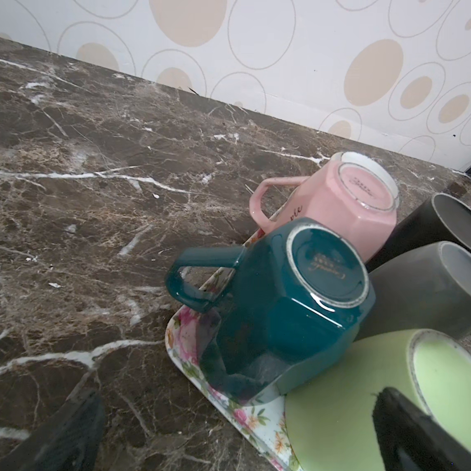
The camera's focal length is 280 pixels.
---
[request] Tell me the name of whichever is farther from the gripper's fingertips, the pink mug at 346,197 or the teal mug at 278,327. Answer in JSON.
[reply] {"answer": "pink mug"}
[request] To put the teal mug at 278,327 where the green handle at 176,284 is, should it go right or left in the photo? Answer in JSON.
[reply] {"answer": "left"}
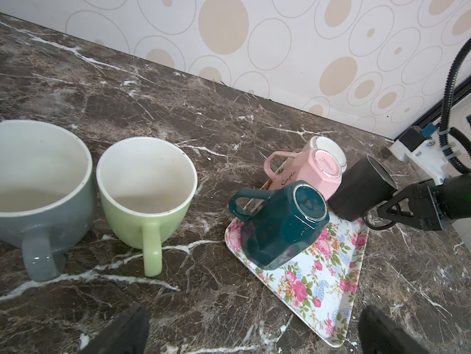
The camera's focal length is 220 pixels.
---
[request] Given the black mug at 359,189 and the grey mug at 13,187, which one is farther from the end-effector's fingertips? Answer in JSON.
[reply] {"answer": "black mug"}
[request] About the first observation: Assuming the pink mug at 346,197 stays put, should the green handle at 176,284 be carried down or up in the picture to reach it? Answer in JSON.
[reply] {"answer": "up"}
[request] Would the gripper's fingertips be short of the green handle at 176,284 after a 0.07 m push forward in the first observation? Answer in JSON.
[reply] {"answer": true}
